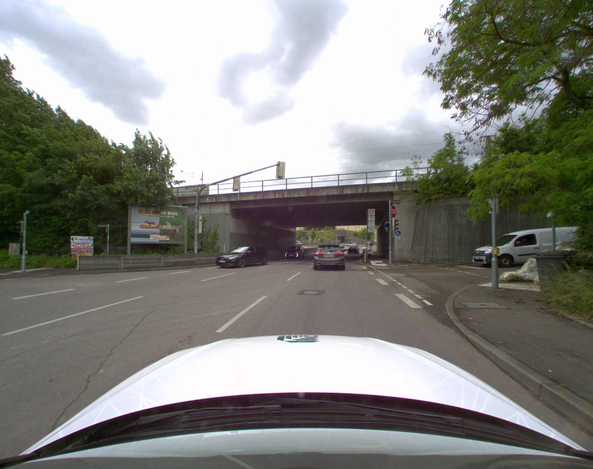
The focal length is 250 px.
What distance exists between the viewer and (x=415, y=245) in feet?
60.9

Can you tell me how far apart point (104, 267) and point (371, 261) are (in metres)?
17.6

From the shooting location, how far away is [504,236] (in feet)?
45.4

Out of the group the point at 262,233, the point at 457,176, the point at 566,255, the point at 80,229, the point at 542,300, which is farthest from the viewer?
the point at 262,233

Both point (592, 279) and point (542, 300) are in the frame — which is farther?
point (542, 300)

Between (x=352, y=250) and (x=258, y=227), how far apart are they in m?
20.3

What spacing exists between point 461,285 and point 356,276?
385 centimetres

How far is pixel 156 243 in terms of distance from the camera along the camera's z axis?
60.4 feet

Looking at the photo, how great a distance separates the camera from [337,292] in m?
7.71

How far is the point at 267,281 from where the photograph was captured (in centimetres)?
986

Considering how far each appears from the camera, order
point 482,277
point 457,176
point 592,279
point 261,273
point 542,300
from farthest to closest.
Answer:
point 457,176
point 261,273
point 482,277
point 542,300
point 592,279

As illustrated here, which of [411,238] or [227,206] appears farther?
[227,206]

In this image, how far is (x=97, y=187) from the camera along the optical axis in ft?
54.6

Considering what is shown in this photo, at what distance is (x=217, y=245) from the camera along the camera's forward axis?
2394cm

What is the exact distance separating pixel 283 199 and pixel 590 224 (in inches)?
736

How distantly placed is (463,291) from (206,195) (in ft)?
89.0

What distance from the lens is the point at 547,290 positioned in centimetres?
566

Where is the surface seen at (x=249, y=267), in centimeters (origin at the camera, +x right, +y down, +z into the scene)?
(-299, 211, 1607)

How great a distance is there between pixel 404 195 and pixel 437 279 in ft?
38.1

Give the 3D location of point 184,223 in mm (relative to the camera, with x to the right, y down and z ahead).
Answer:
(-8727, -839, 19547)

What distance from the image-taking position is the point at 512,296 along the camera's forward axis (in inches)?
251

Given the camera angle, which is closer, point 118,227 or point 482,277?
point 482,277

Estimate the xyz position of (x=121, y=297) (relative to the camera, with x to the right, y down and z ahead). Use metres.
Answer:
(-4.93, 1.76, 7.02)
